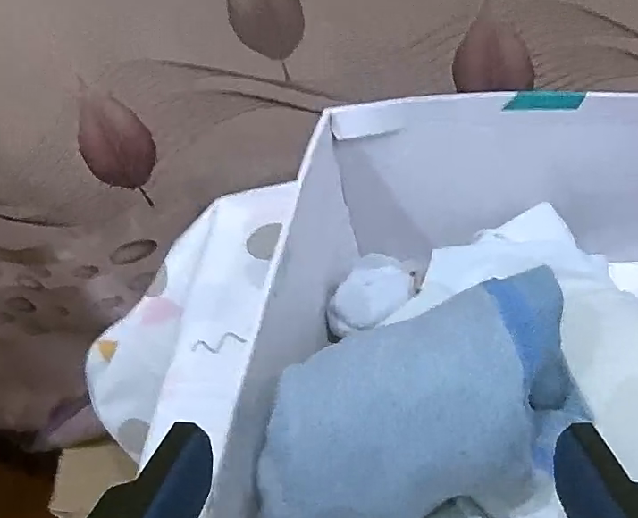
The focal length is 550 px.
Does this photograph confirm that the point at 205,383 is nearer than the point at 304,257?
No

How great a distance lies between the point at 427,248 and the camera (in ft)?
1.015

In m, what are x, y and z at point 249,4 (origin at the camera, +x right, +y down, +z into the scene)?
(-0.049, -0.169, 0.337)

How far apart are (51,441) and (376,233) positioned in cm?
51.7

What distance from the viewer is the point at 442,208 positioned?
11.38 inches

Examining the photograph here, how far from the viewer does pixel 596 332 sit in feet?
0.568

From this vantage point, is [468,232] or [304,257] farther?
[468,232]

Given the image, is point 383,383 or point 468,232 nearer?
point 383,383

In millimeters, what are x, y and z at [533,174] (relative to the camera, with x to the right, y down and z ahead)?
(109, -44, 264)

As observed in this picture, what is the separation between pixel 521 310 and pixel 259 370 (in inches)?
3.02

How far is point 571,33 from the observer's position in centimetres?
31.8

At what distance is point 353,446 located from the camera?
0.130m

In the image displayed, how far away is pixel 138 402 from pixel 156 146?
210 millimetres

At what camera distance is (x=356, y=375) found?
0.136 metres

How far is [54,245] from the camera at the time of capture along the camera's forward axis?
0.467 meters

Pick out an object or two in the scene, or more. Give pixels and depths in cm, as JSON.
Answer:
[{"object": "light-blue rolled garment", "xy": [404, 409], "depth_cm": 12.6}, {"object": "white box", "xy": [295, 249], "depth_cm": 20.2}, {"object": "spotted white cloth", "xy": [188, 321], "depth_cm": 32.9}]

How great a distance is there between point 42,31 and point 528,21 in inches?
13.25

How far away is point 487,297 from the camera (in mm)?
133
